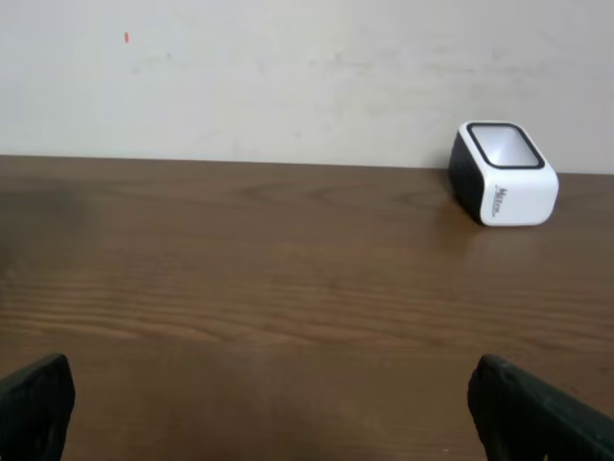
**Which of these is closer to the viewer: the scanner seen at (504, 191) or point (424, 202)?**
The closer one is the scanner seen at (504, 191).

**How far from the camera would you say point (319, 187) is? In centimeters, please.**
It's about 54.8 centimeters away.

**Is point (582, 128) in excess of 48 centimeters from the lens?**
yep

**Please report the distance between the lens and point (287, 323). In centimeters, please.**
Depth: 33.9 centimeters.

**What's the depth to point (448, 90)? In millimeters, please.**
About 566 millimeters from the camera.

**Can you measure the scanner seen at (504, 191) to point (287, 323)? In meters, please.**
The distance is about 0.284 meters.

